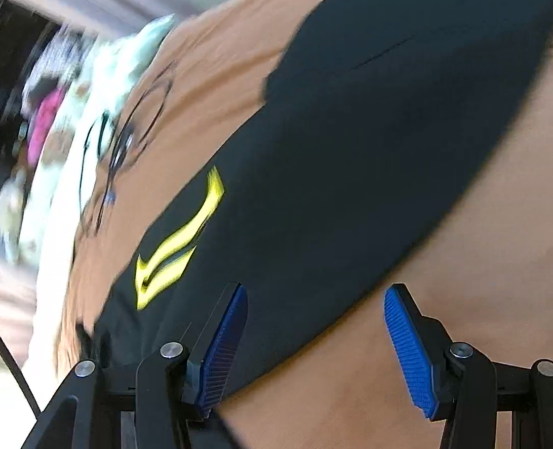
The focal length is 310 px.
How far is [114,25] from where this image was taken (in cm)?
110.1

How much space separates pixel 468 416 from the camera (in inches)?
1.90

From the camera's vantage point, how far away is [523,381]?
0.06m

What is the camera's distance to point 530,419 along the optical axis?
4.5 cm

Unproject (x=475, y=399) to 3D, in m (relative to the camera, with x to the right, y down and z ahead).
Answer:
(0.042, 0.040, 0.052)

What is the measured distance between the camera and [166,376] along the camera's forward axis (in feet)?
0.23

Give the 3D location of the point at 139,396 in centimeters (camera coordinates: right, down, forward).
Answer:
(-3.3, 4.0, 6.1)

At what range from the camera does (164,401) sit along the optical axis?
0.198ft

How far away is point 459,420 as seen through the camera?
4.8cm

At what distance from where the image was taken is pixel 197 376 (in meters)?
0.07
